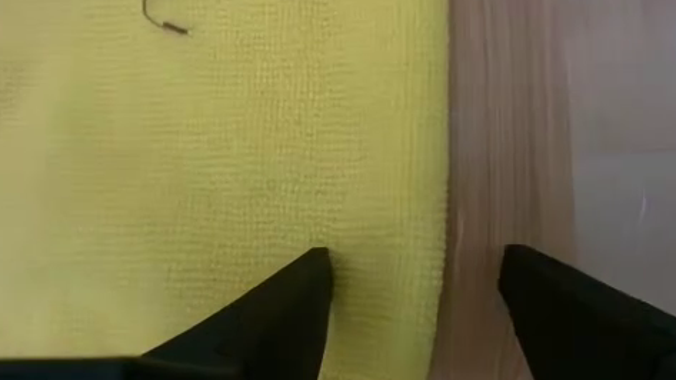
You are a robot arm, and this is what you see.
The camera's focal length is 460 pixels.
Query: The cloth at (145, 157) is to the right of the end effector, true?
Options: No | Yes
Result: No
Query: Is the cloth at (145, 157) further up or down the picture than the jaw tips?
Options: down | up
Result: up
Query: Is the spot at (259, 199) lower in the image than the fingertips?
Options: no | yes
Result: no
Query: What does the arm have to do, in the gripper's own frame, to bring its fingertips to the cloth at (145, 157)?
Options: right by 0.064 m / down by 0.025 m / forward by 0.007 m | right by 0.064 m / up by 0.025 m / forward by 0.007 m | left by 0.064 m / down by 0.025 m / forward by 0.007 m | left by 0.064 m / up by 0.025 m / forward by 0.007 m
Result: left by 0.064 m / up by 0.025 m / forward by 0.007 m
